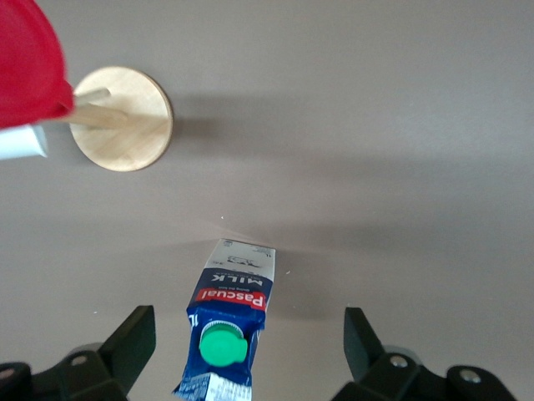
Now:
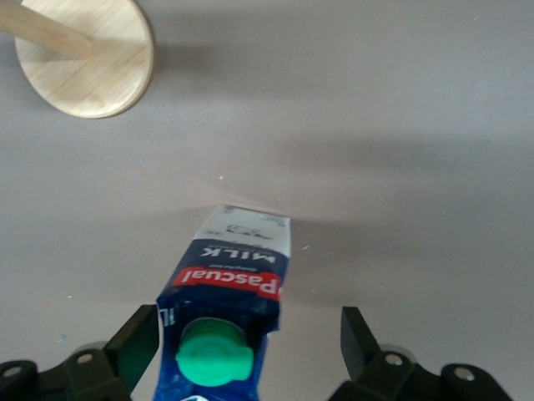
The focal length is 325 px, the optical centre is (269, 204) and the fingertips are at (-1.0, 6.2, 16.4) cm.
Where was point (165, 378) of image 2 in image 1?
[191, 360]
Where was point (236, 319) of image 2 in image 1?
[236, 322]
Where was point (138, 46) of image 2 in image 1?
[161, 120]
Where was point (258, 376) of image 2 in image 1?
[251, 360]
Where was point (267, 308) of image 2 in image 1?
[257, 316]
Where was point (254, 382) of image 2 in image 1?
[248, 364]
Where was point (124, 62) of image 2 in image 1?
[151, 131]
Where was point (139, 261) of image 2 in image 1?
[155, 283]
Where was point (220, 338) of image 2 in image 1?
[227, 334]
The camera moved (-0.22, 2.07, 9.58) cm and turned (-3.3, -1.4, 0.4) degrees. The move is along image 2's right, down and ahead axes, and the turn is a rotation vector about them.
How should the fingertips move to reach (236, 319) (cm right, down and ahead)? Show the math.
Same point in image 1: (236, 322)
Lens distortion: small, but the shift is too small to rely on once the turn is undone
Depth by eye: about 15.8 cm
Right of the camera = (x - centre x) * depth / focal length = (236 - 269) * 15.8 / 325 = -1.6 cm
Down from the camera = (y - centre y) * depth / focal length = (319 - 204) * 15.8 / 325 = 5.6 cm
From the fingertips = (right, down, depth) - fingertips = (-1.6, 5.6, 15.8) - (-1.0, 6.2, 16.4) = (-0.6, -0.6, -0.6) cm
Would closing now pinch that exact spot? yes
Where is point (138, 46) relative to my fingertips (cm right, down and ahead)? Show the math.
Same point in image 1: (161, 120)
Lens distortion: small
Without the rotation = (161, 120) rotated by (3.3, 1.4, -0.4) degrees = (167, 101)
Parallax in y = 101 - 46 = 55 px
Pixels from centre = 101 - 204 = -103 px
Depth = (focal length * move down - pixels from centre * move ahead) / parallax = (325 * 2.07 - (-103) * 9.58) / 55 = (672.75 - (-986.74)) / 55 = 1659.49 / 55 = 30.2 cm
Right of the camera: about -12.4 cm
Down from the camera: about -14.8 cm
From the fingertips = (right, down, depth) - fingertips = (-12.4, -14.8, 30.2) - (-1.0, 6.2, 16.4) = (-11.4, -21.0, 13.8) cm
Would closing now pinch that exact spot? no
